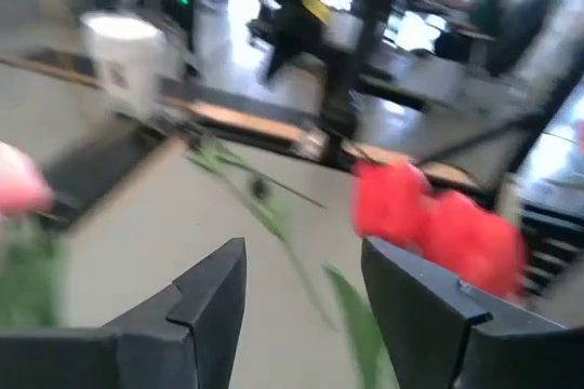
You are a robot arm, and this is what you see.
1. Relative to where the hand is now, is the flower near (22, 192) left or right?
left
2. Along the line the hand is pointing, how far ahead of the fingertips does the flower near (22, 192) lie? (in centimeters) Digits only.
10.3
